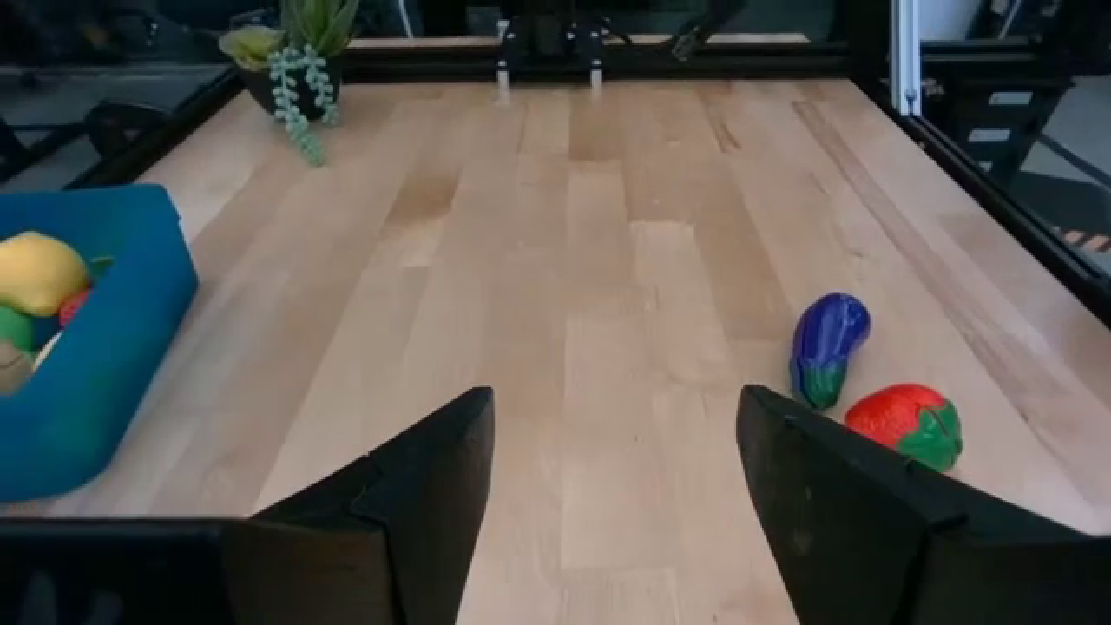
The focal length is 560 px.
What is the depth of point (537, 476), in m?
0.265
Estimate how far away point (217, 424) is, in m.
0.289
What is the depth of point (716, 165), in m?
0.494
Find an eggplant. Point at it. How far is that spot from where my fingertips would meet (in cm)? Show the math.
Where the fingertips would meet: at (612, 416), depth ≈ 11.0 cm
Eggplant: at (835, 322), depth ≈ 29.9 cm
Forward = object depth - fingertip depth = 29.9 - 11.0 = 18.9 cm
Right of the fingertips ≈ 13.7 cm
Down from the fingertips ≈ -1.7 cm
Total distance = √(forward² + right² + down²) = √(18.9² + 13.7² + (-1.7)²) = 23.4 cm
